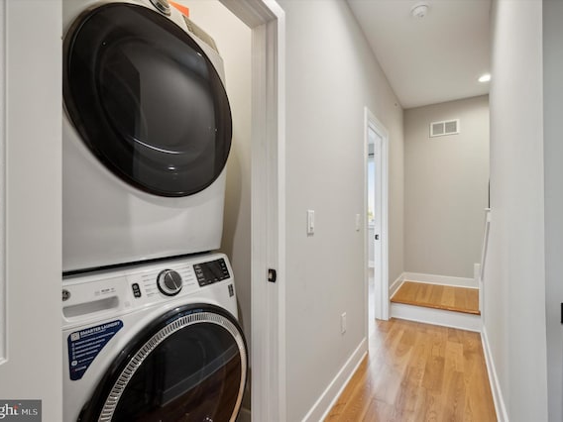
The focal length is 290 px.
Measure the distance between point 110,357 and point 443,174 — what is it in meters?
4.26

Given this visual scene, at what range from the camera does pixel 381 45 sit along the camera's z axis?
2.62 meters

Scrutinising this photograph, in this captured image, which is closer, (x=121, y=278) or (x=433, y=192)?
(x=121, y=278)

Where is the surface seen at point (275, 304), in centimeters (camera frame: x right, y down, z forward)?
(-3, 42, 129)

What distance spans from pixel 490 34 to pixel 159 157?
9.03ft

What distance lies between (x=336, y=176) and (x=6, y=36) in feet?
5.46

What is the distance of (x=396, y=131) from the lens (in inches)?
149

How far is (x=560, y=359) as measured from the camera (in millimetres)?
829

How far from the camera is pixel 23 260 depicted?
469mm

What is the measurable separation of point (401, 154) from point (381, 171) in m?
1.07

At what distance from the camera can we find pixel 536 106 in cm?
89

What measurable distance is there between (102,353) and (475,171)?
431 cm

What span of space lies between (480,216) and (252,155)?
3627 mm

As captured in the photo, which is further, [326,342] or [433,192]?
[433,192]

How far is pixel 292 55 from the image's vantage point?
1.43m

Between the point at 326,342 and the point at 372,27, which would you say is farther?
the point at 372,27

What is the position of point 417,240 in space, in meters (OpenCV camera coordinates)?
(1.98, 0.43, 4.14)

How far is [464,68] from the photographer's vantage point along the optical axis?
299 centimetres

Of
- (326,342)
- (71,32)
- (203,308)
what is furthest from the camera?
(326,342)

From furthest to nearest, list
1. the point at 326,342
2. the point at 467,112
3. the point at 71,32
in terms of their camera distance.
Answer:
1. the point at 467,112
2. the point at 326,342
3. the point at 71,32

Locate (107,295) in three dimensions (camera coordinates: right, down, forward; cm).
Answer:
(-47, 23, 80)

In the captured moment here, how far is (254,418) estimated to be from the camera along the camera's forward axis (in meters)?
1.32

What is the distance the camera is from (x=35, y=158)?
1.59 feet
